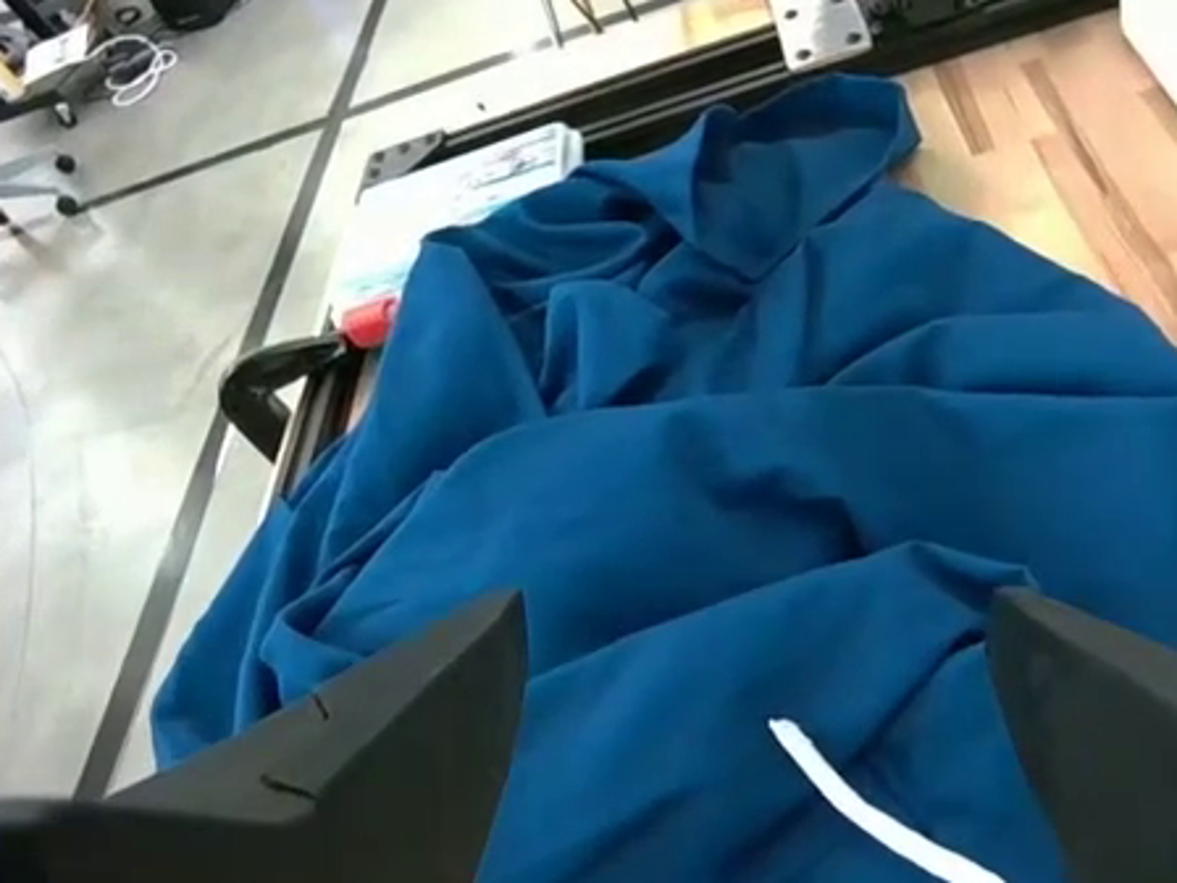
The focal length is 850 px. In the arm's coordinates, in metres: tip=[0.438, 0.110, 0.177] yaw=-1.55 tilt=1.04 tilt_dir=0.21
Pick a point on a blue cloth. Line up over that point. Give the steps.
Blue cloth: pixel (731, 440)
Going straight down, the gripper lands at: (890, 848)
Offset right in the picture ≈ -0.030 m
Offset up in the picture ≈ 0.119 m
Picture right, in the arm's axes = (cos(yaw), sin(yaw)) = (cos(-1.55), sin(-1.55)) = (0.021, -1.000)
Picture up, in the arm's axes = (-sin(yaw), cos(yaw)) = (1.000, 0.021)
Move = offset right * picture right + offset up * picture up = -0.030 * (0.021, -1.000) + 0.119 * (1.000, 0.021) = (0.118, 0.032) m
Goal = tip + move = (0.438, 0.110) + (0.118, 0.032) = (0.556, 0.142) m
Length of the move = sqrt(0.118^2 + 0.032^2) = 0.122 m
Lined up to begin with (within 0.02 m)? 0.122 >= 0.02, so no
